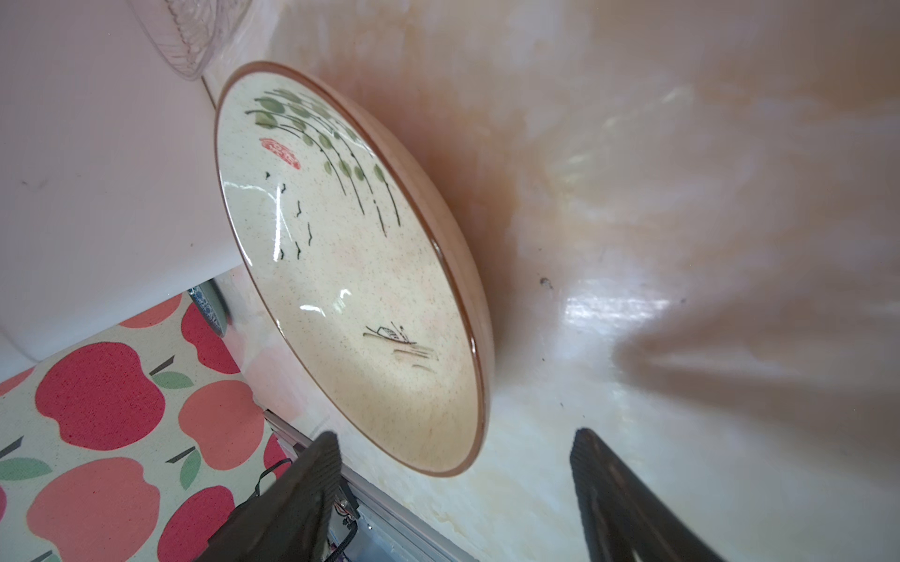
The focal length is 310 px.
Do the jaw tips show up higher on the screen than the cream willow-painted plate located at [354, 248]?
no
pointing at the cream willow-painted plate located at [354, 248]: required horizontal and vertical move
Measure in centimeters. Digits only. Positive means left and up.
[+4.8, +2.5]
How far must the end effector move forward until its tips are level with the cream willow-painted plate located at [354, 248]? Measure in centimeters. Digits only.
8.3
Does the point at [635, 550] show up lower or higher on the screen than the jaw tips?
lower
